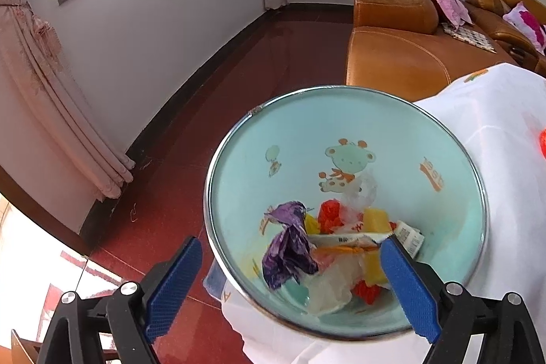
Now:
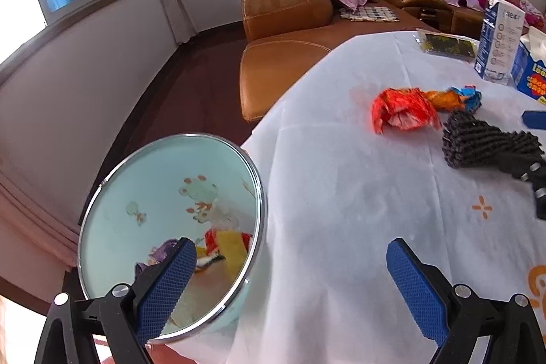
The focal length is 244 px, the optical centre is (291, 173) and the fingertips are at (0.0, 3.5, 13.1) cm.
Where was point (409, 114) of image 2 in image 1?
out of view
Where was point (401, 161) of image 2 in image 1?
out of view
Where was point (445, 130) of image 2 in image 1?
out of view
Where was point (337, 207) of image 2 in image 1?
[543, 210]
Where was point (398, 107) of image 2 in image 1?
out of view
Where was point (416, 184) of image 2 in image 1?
out of view
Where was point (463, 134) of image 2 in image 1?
out of view
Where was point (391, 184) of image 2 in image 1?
out of view
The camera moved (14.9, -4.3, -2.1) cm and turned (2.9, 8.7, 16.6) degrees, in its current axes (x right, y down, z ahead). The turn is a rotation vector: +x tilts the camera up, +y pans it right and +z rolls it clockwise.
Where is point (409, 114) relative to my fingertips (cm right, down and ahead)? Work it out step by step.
Match in image 1: out of view, so can't triangulate
Depth by eye ≈ 18.6 cm
Right of the camera ≈ 10.1 cm
Down from the camera ≈ -5.1 cm
From the fingertips = (right, down, depth) - fingertips = (10.1, -5.1, 18.6) - (0.0, 3.5, 13.1) = (10.1, -8.6, 5.5) cm
Between the fingers? no
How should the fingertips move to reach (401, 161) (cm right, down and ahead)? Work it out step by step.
Match in image 1: out of view, so can't triangulate
Depth by eye ≈ 18.4 cm
Right of the camera ≈ 9.0 cm
Down from the camera ≈ -1.0 cm
From the fingertips = (right, down, depth) - fingertips = (9.0, -1.0, 18.4) - (0.0, 3.5, 13.1) = (9.0, -4.5, 5.3) cm
Between the fingers? no
